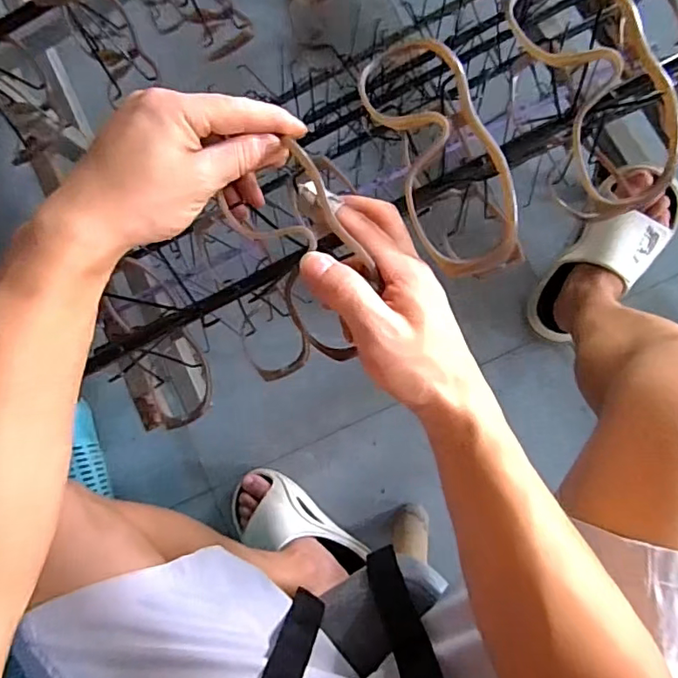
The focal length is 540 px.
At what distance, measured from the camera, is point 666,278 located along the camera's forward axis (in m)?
0.71

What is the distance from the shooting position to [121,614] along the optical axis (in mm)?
433

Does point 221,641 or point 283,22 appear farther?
point 283,22

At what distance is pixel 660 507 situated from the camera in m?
0.33

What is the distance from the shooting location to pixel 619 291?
2.164 ft

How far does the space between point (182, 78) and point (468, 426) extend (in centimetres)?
66.0

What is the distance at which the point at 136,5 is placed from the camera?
658 millimetres

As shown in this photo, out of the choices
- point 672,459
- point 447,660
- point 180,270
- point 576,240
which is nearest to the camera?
point 672,459

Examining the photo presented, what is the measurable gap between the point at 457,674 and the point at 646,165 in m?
0.58

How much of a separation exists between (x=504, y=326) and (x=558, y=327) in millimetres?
76

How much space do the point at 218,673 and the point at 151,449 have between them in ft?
1.39

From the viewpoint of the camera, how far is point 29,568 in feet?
0.90

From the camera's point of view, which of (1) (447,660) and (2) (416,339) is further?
(1) (447,660)

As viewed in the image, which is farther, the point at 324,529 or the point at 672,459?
the point at 324,529

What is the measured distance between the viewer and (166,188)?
0.892 ft

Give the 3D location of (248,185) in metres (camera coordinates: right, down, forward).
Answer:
(-0.055, -0.093, 0.326)

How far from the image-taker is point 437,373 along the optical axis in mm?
285

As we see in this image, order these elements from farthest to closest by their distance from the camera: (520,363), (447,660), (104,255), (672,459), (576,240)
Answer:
(520,363) > (576,240) > (447,660) > (672,459) > (104,255)

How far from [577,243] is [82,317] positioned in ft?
1.99

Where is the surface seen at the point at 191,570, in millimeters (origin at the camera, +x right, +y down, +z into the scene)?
(-133, 209, 498)

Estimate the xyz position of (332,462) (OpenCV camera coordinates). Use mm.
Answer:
(-10, 177, 787)

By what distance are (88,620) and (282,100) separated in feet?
1.79

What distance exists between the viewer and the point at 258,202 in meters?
0.33
